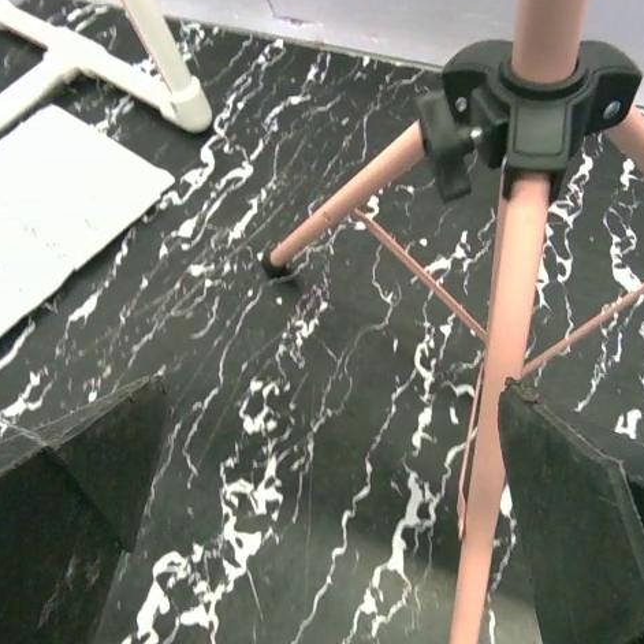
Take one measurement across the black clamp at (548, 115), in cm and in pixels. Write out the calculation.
Physical size ≈ 7.1 cm
Endpoints: (421, 124), (629, 110)
Apparent size = √((629 - 421)² + (124 - 110)²) = 208 px
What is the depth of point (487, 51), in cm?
19.0
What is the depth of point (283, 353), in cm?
45.4
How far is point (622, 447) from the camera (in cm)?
9.6
